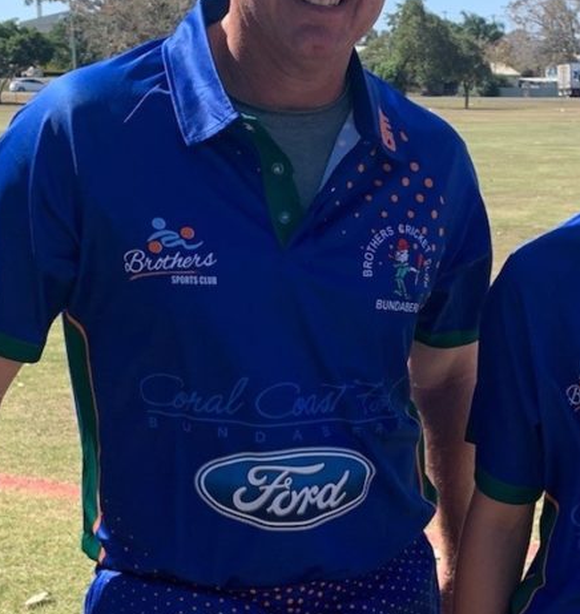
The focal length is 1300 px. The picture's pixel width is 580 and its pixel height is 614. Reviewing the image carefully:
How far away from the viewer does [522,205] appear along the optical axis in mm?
17335

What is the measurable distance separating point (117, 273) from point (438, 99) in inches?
2720

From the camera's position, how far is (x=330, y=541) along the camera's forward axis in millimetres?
2144

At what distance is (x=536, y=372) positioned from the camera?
2096mm

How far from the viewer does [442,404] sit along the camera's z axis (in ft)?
8.45

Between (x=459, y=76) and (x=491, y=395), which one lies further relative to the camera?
(x=459, y=76)

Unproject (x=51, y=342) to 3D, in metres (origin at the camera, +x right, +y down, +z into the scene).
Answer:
(-1.72, 0.27, 9.68)

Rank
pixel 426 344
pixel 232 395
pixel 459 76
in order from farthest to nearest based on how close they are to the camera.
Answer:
pixel 459 76
pixel 426 344
pixel 232 395

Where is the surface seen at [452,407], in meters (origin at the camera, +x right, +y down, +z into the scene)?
(0.32, 0.20, 2.58)

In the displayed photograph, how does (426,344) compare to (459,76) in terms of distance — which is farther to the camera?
(459,76)

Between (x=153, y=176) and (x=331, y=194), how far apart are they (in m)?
0.29

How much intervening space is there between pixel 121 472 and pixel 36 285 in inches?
13.2

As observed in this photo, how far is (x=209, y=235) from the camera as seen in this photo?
2.13 meters

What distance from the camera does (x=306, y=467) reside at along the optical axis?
211cm

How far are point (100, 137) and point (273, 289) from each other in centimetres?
37

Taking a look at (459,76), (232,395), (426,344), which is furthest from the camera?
(459,76)

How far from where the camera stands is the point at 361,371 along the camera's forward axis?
2.17 metres

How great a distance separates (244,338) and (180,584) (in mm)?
431

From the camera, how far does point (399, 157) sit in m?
2.29

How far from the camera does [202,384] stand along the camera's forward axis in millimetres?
2116

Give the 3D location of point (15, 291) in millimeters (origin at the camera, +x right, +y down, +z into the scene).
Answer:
(-433, -21, 2127)

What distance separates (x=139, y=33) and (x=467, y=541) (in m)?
71.8

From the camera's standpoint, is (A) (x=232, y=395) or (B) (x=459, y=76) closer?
(A) (x=232, y=395)
